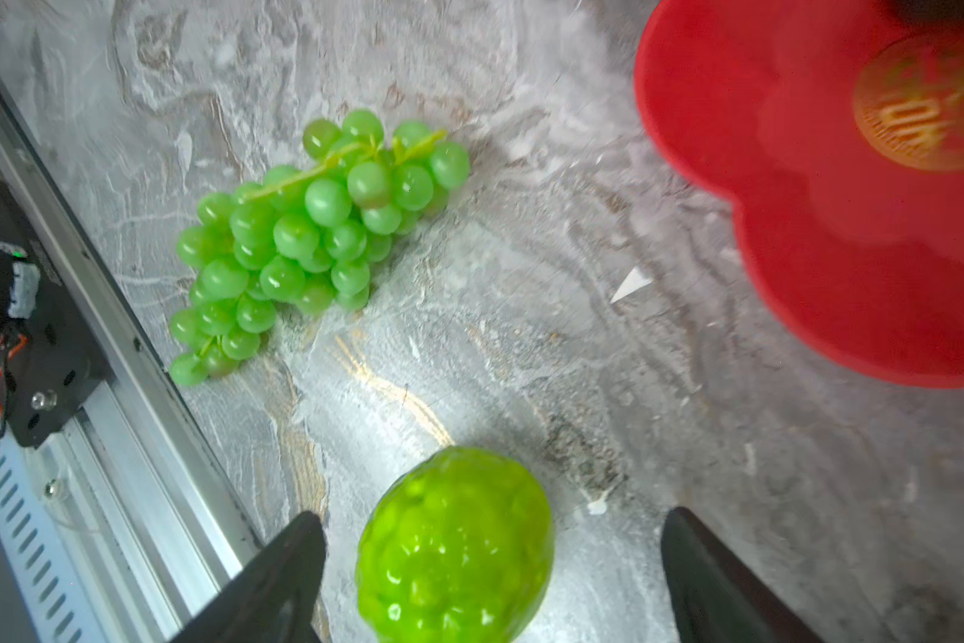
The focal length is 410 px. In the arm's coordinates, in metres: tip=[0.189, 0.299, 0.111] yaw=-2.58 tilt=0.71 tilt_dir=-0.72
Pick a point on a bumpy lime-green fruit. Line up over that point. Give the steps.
Bumpy lime-green fruit: at (455, 560)
Going straight down, the gripper lands at: (549, 465)
Offset right in the image: about -0.023 m
Offset up in the image: about -0.019 m
Image right, in the arm's axes = (cos(yaw), sin(yaw)) = (cos(-2.58), sin(-2.58)) = (-0.846, -0.533)
Image up, in the arm's axes = (-sin(yaw), cos(yaw)) = (0.533, -0.846)
Move = offset right * image right + offset up * image up = -0.023 * (-0.846, -0.533) + (-0.019) * (0.533, -0.846) = (0.009, 0.028) m
Target = tip + move = (0.189, 0.299) + (0.009, 0.028) = (0.198, 0.327) m
Length of the move = sqrt(0.009^2 + 0.028^2) = 0.029 m
Lined up before the move (within 0.02 m)? 0.029 >= 0.02, so no
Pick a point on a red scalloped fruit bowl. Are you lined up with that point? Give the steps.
Red scalloped fruit bowl: at (916, 221)
Going straight down, the gripper lands at: (549, 465)
Offset right in the image: about 0.155 m
Offset up in the image: about 0.098 m
Image right, in the arm's axes = (cos(yaw), sin(yaw)) = (cos(-2.58), sin(-2.58)) = (-0.846, -0.533)
Image up, in the arm's axes = (-sin(yaw), cos(yaw)) = (0.533, -0.846)
Move = offset right * image right + offset up * image up = 0.155 * (-0.846, -0.533) + 0.098 * (0.533, -0.846) = (-0.079, -0.166) m
Target = tip + move = (0.189, 0.299) + (-0.079, -0.166) = (0.110, 0.133) m
Length of the move = sqrt((-0.079)^2 + (-0.166)^2) = 0.184 m
Lined up (within 0.02 m)? 0.184 >= 0.02, so no
